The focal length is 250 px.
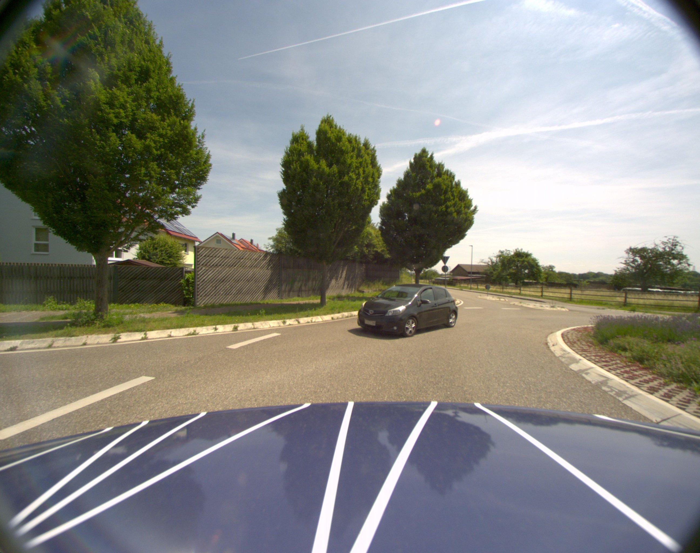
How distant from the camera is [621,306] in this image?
2224cm

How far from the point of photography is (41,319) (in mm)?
9081

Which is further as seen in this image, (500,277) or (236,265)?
(500,277)

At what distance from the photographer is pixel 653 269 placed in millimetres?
33455

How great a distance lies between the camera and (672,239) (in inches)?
1225

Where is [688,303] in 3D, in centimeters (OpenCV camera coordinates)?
(2894, 204, 2112)

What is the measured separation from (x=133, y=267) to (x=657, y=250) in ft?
179

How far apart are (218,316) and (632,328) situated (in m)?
12.3

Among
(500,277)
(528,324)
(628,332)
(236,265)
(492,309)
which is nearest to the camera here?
(628,332)

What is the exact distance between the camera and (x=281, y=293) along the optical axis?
15618 mm

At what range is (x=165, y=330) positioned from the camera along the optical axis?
676 cm

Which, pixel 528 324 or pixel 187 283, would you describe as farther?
pixel 187 283

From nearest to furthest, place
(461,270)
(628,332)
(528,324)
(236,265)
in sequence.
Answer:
1. (628,332)
2. (528,324)
3. (236,265)
4. (461,270)

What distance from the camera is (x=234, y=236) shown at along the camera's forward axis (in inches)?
1719

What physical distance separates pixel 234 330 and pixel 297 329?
192cm

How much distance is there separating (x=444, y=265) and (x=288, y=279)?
1273cm

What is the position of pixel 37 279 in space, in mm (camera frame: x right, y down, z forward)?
(-15016, 11, 11771)

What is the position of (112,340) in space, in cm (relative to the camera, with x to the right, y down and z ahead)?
(-569, 145, 585)

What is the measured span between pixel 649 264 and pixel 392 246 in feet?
127

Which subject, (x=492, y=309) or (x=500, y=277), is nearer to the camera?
(x=492, y=309)

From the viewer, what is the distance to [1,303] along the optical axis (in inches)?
446

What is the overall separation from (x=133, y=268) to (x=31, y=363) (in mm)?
10353

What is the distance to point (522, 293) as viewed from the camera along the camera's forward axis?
109 ft
